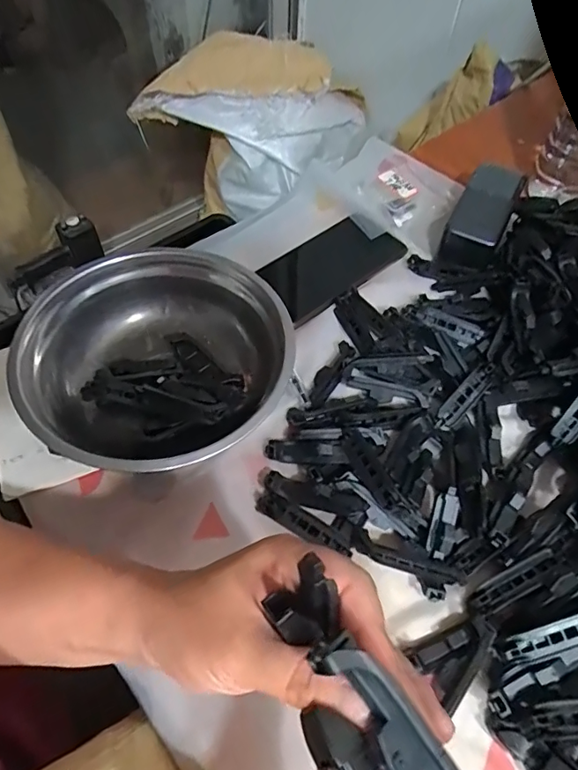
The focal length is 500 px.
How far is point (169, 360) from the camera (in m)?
0.364
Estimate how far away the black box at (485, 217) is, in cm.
52.6
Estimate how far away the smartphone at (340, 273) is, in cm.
50.9
